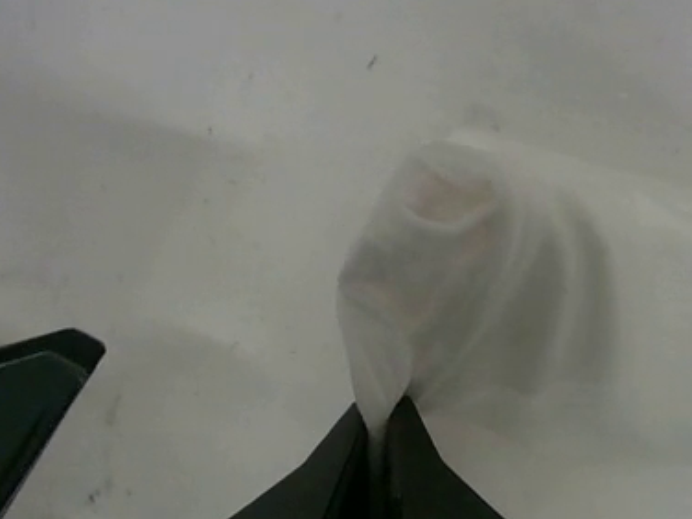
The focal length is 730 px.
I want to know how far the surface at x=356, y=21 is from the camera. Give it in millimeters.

The surface at x=356, y=21 sits about 269 millimeters away.

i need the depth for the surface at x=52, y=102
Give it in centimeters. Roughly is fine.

Around 35 centimeters.

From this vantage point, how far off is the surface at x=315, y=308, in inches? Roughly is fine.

I'd estimate 11 inches.

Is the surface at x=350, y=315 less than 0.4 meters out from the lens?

Yes.

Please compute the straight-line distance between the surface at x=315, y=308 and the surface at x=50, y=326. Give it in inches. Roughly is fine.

Roughly 6 inches in a straight line.

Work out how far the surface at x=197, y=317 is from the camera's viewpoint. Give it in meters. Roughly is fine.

Its depth is about 0.31 meters.

